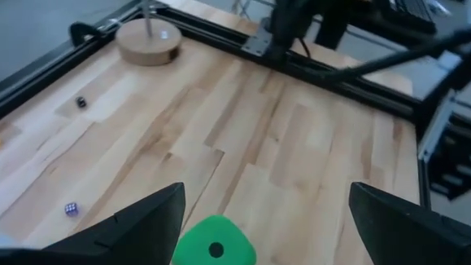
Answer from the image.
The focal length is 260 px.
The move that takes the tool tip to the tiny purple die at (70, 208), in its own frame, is 0.250 m to the left, 0.146 m down and 0.208 m forward.
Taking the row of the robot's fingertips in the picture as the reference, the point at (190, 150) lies above it.
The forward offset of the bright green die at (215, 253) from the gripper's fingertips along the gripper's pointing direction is 0.136 m.
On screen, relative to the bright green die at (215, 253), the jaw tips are higher.
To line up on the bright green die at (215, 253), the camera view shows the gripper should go down.
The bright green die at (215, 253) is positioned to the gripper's left.
